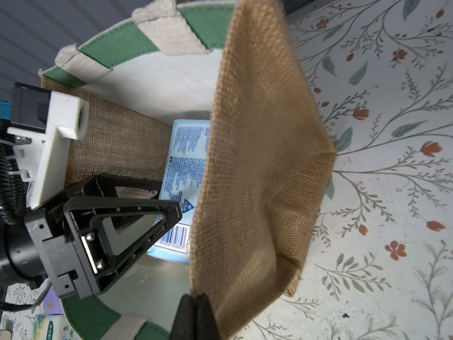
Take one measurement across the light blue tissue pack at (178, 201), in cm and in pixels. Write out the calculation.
Real size ≈ 13.3 cm
Edges: (168, 259), (193, 120)
Size in pixels = sqrt((193 - 168)^2 + (259 - 120)^2) = 141 px
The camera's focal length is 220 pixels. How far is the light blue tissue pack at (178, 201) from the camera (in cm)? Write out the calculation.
Depth = focal length * real size / size in pixels = 220 * 13.3 / 141 = 20.8 cm
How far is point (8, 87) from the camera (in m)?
0.510
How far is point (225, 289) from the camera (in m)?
0.109
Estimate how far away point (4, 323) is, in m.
0.605
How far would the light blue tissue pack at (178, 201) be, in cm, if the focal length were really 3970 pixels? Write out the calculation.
Depth = focal length * real size / size in pixels = 3970 * 13.3 / 141 = 374.5 cm
